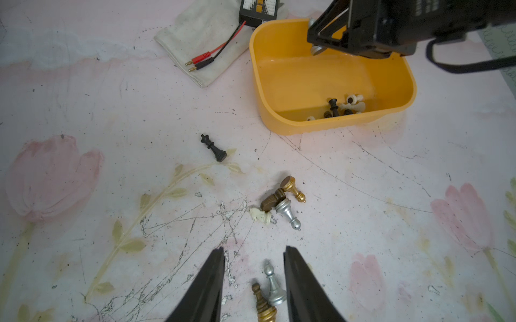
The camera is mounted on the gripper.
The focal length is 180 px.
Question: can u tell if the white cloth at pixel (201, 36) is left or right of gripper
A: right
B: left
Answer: B

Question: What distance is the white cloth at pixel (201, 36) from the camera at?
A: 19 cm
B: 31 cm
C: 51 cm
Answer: B

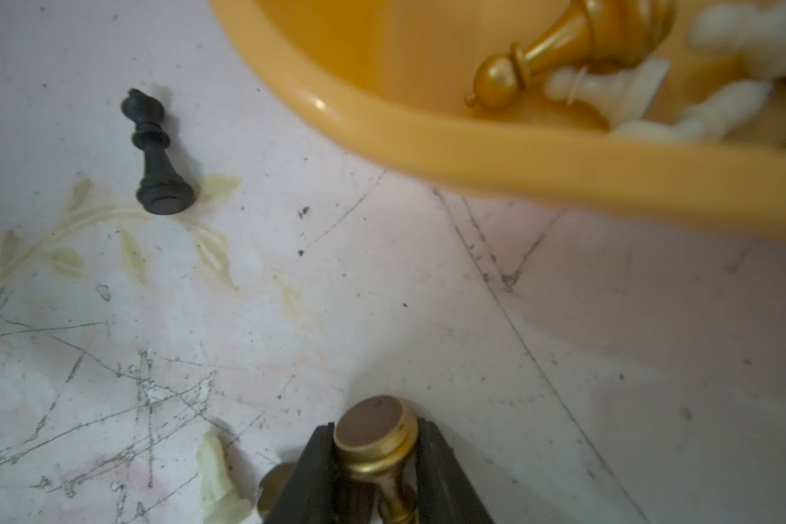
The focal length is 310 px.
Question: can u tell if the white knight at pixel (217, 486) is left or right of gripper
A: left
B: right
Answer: A

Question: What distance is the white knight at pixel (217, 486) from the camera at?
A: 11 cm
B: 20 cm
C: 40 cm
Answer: A

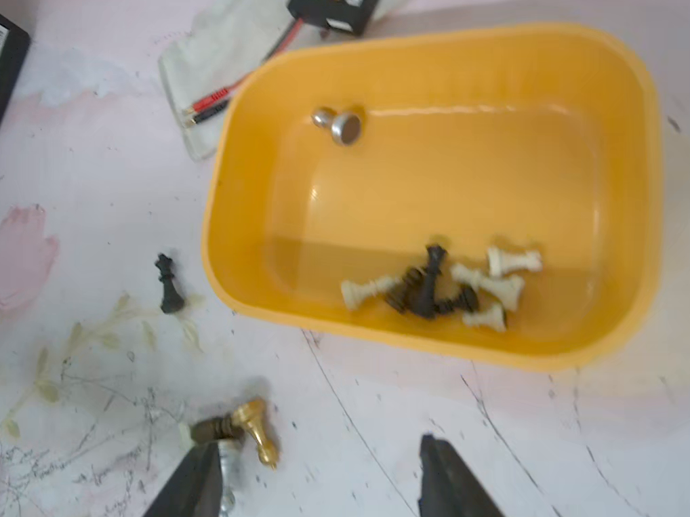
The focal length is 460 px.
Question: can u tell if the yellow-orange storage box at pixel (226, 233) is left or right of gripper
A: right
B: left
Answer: B

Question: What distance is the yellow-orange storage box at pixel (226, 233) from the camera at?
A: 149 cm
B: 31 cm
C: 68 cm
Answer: B

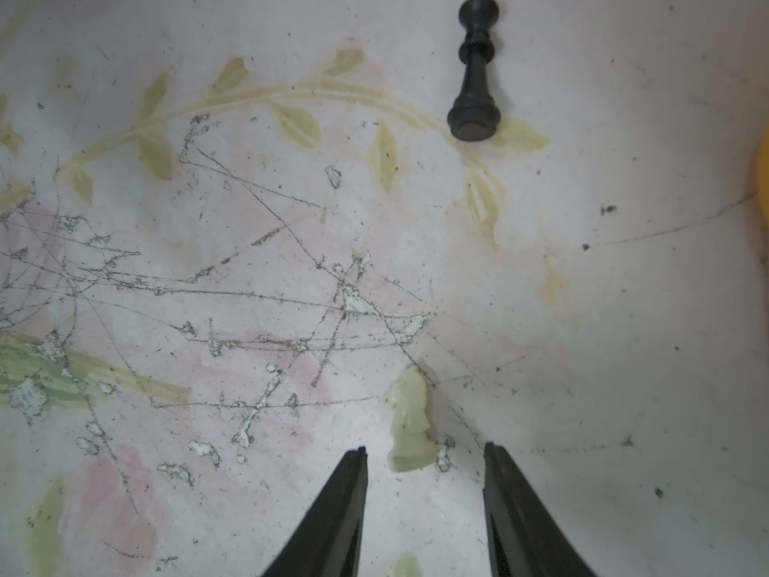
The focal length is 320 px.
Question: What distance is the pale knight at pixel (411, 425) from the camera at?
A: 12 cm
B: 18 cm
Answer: A

